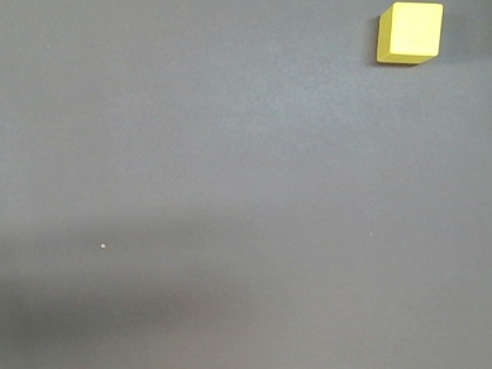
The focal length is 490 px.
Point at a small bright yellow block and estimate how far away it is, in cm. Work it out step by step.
Location: (409, 38)
Edge pixels: (379, 30), (439, 34)
Apparent size = √((439 − 379)² + (34 − 30)²) = 60 px
Real size ≈ 5.8 cm
Distance from the camera = focal length × real size ÷ apparent size = 490 × 5.8 ÷ 60 = 47.4 cm
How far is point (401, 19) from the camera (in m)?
0.483
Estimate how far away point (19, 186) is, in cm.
56.0
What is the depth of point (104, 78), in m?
0.538
